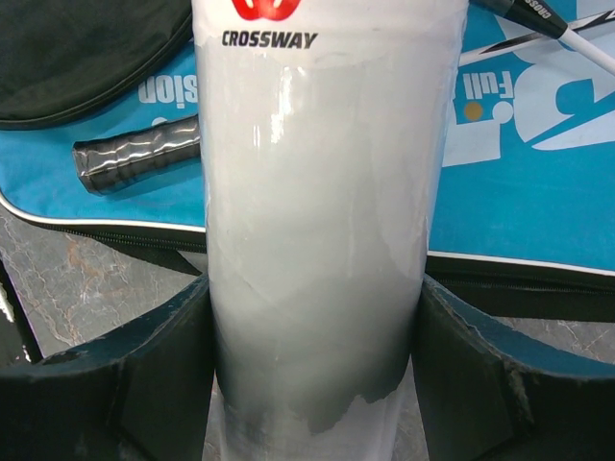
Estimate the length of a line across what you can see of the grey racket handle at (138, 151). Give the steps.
True size ≈ 2.5 cm
Edges: (134, 132), (144, 178)
Size in pixels = √((144 - 134)² + (178 - 132)²) = 47 px
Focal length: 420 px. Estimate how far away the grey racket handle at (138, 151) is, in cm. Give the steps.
Distance = focal length · true size / size in pixels = 420 · 2.5 / 47 = 22.3 cm
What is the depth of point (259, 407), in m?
0.115
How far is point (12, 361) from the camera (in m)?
0.252
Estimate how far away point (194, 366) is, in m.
0.107
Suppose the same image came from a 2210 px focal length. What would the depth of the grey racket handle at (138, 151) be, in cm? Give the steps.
Distance = focal length · true size / size in pixels = 2210 · 2.5 / 47 = 117.6 cm
